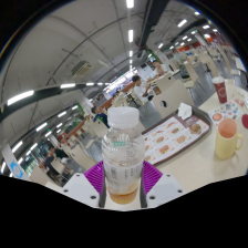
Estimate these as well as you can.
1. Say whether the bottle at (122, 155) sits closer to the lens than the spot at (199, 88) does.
Yes.
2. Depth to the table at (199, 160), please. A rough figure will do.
Roughly 0.2 m.
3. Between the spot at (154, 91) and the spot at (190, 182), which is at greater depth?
The spot at (154, 91).
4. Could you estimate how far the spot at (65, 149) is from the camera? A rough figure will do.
Roughly 3.8 m.
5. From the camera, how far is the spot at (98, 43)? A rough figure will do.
Roughly 3.2 m.
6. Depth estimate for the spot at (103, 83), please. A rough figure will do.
Roughly 7.6 m.
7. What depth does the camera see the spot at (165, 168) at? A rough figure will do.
Roughly 0.3 m.
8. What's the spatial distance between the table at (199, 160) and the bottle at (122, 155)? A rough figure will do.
Roughly 0.3 m.
